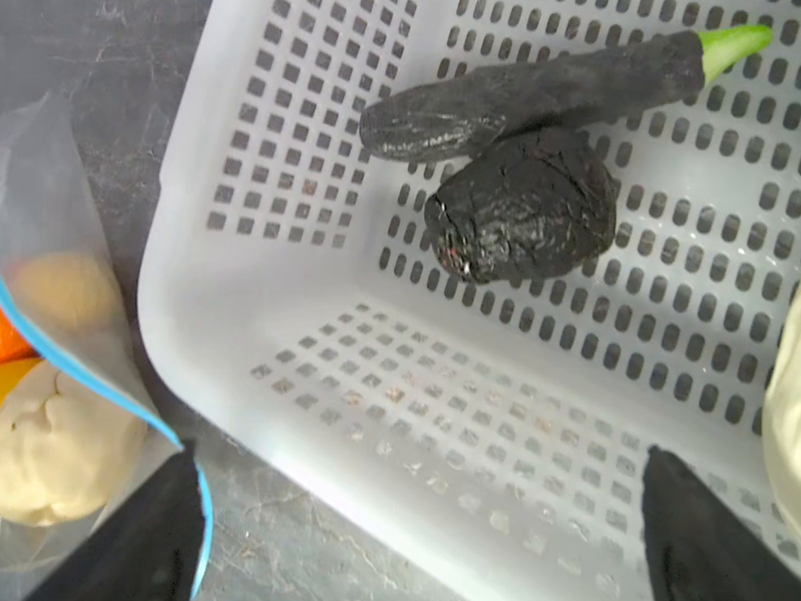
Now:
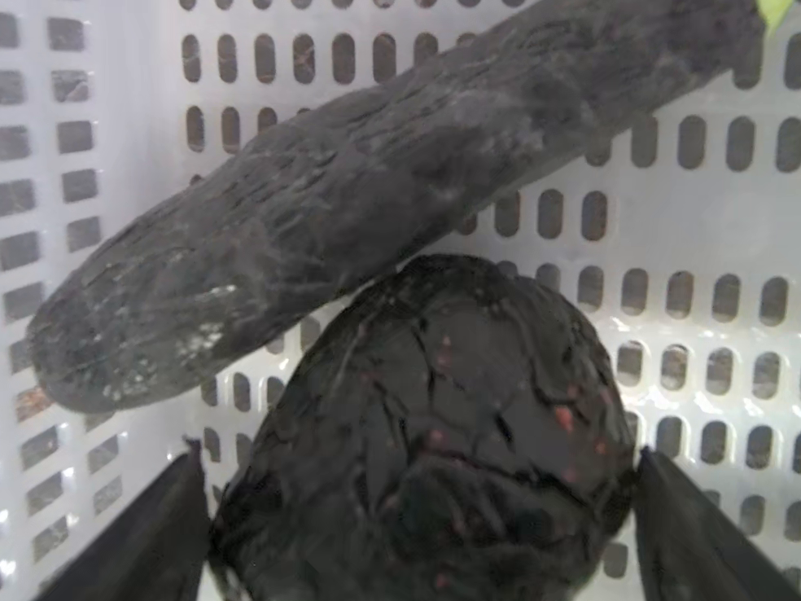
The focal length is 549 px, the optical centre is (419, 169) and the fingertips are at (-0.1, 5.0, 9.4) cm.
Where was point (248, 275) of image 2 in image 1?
[466, 114]
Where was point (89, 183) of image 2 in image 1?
[394, 71]
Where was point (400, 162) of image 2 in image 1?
[542, 87]
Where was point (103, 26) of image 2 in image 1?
[422, 11]
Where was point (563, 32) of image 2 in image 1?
[624, 58]
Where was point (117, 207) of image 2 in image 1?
[398, 90]
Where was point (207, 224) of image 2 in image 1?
[454, 90]
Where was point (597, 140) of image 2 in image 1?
[629, 109]
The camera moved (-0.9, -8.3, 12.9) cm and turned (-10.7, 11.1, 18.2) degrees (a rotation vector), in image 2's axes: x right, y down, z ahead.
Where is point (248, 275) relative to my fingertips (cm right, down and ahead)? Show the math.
In image 1: (466, 114)
Lens distortion: small
Corrected for the turn = (466, 114) rotated by (10.7, -11.1, -18.2) degrees = (323, 13)
Parallax in y = 13 - 275 = -262 px
Pixels from centre = 13 - 169 = -156 px
Depth = (focal length × move down - pixels from centre × move ahead) / parallax = (549 × (-8.3) - (-156) × 12.9) / (-262) = (-4556.7 - (-2012.4)) / (-262) = -2544.3 / (-262) = 9.7 cm
Right of the camera = (x - centre x) × depth / focal length = (248 - 419) × 9.7 / 549 = -3.0 cm
Down from the camera = (y - centre y) × depth / focal length = (275 - 169) × 9.7 / 549 = 1.9 cm
Offset = (right, down, depth) - fingertips = (-3.0, 1.9, 9.7) - (-0.1, 5.0, 9.4) = (-2.9, -3.1, 0.3) cm
Is that point where the fingertips would close? no
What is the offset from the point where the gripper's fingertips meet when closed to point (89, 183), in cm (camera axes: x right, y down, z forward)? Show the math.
In image 1: (394, 71)
Lens distortion: small
Corrected for the turn = (394, 71) rotated by (10.7, -11.1, -18.2) degrees = (233, -12)
Parallax in y = -12 - 183 = -195 px
Pixels from centre = -12 - 169 = -181 px
Depth = (focal length × move down - pixels from centre × move ahead) / parallax = (549 × (-8.3) - (-181) × 12.9) / (-195) = (-4556.7 - (-2334.9)) / (-195) = -2221.8 / (-195) = 11.4 cm
Right of the camera = (x - centre x) × depth / focal length = (89 - 419) × 11.4 / 549 = -6.9 cm
Down from the camera = (y - centre y) × depth / focal length = (183 - 169) × 11.4 / 549 = 0.3 cm
Offset = (right, down, depth) - fingertips = (-6.9, 0.3, 11.4) - (-0.1, 5.0, 9.4) = (-6.8, -4.7, 2.0) cm
Is that point where the fingertips would close? no
